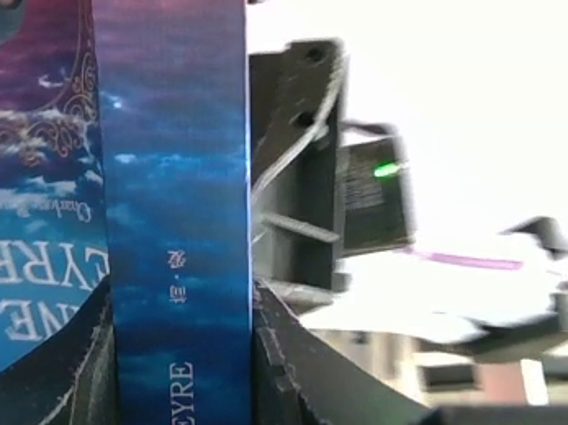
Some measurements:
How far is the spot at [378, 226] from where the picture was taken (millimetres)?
Approximately 323 mm.
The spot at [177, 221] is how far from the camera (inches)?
Approximately 4.1 in.
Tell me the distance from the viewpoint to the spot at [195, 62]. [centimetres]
Approximately 9.8 cm.
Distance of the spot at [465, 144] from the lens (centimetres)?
Approximately 78.0 cm.
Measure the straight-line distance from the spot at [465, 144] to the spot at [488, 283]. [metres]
Approximately 0.342 m.
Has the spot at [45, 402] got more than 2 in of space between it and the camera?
Yep.
